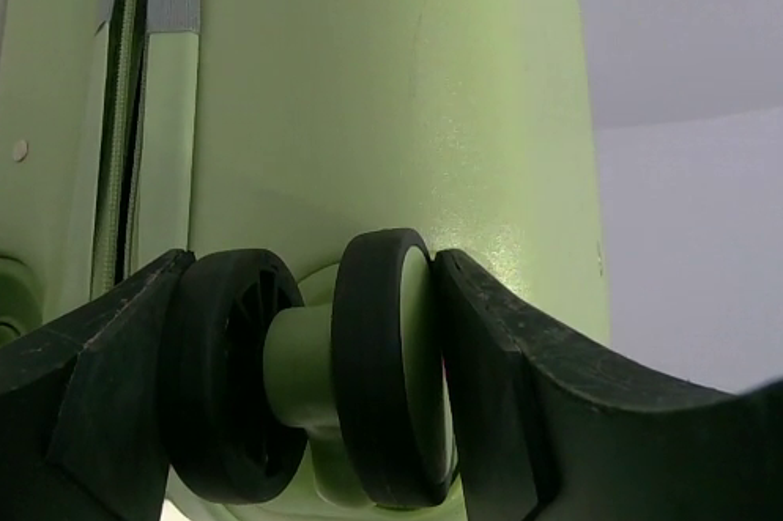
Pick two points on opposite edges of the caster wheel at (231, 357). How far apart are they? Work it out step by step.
Real size ≈ 4.7 cm
Edge pixels: (229, 252), (235, 503)
Size in the image = sqrt((235 - 229)^2 + (503 - 252)^2) = 251 px
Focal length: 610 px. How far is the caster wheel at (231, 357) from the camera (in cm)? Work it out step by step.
Depth = focal length * real size / size in the image = 610 * 4.7 / 251 = 11.4 cm
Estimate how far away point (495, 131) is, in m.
0.193
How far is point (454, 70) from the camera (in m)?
0.191
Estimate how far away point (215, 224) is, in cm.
18.2
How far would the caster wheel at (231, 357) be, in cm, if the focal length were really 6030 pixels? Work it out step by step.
Depth = focal length * real size / size in the image = 6030 * 4.7 / 251 = 112.9 cm
